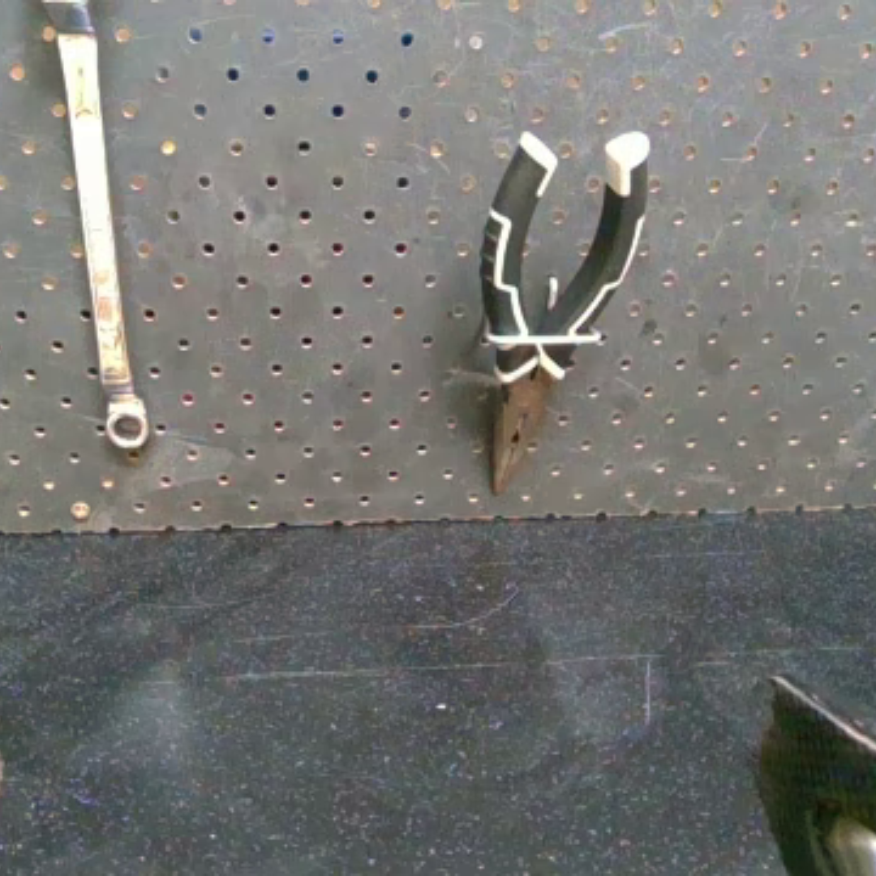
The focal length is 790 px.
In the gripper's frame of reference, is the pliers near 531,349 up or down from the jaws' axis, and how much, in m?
0.032 down
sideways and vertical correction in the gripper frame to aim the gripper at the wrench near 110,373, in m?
0.119 to the left, 0.050 down
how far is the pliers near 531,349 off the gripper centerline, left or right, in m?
0.055 to the right
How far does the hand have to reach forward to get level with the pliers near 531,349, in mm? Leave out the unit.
227
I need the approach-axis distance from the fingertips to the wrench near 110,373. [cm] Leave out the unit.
23.3
